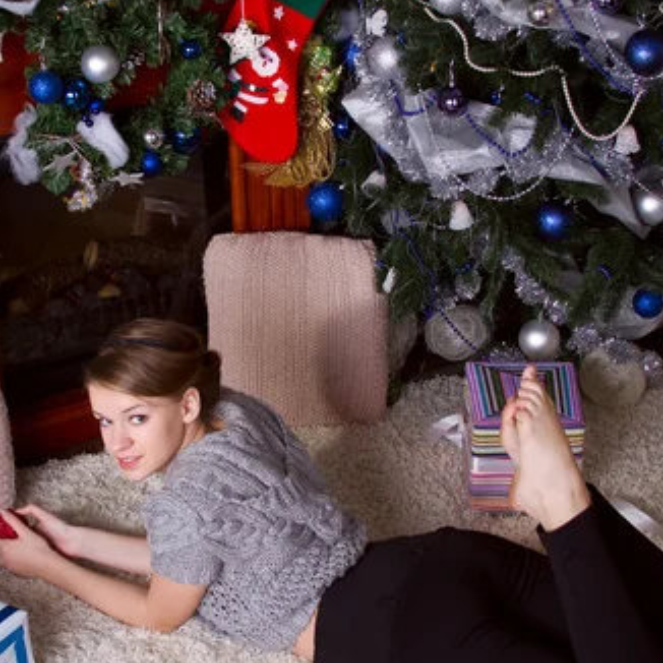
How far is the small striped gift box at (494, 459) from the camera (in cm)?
286.9
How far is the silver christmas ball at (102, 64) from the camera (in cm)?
268.3
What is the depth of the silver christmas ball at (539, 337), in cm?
325.4
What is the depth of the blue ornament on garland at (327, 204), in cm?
316.4
